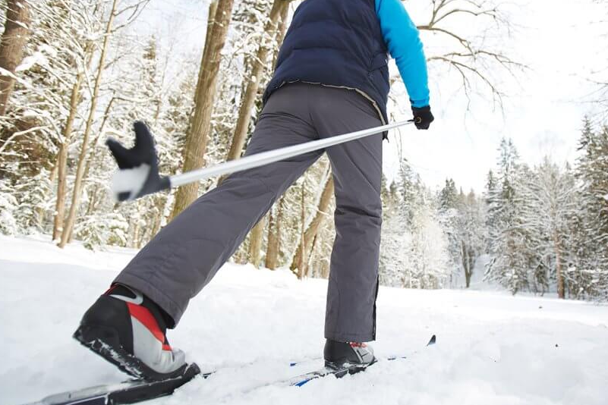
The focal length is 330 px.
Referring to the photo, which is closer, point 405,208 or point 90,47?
point 90,47

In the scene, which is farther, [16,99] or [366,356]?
[16,99]

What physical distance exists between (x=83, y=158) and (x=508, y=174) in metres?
37.5

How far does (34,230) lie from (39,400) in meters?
11.0

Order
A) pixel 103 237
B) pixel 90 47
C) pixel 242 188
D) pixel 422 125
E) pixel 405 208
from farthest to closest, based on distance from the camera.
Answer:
pixel 405 208 > pixel 103 237 > pixel 90 47 > pixel 422 125 > pixel 242 188

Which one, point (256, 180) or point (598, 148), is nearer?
point (256, 180)

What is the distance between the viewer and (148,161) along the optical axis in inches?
34.7

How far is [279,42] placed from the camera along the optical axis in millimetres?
8041

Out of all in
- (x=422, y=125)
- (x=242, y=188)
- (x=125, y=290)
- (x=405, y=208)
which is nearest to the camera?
(x=125, y=290)

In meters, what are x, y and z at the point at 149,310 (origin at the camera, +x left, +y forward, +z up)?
(0.47, 1.07, -0.33)

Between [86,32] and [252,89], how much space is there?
443cm

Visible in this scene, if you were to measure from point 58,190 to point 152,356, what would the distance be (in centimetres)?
938

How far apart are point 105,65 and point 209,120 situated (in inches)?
208

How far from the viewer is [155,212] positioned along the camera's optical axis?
64.2 ft

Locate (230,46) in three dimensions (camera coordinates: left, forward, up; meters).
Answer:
(1.41, 6.56, 3.06)

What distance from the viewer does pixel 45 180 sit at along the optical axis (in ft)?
34.4

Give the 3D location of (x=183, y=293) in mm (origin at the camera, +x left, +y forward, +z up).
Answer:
(387, 1124, -294)

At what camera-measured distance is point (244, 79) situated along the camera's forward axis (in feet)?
25.0

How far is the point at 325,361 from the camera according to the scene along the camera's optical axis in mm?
1462

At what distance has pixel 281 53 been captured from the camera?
1767 mm

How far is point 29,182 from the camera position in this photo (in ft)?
32.4

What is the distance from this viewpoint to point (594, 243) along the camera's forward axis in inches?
701

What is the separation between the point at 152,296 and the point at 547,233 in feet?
87.6
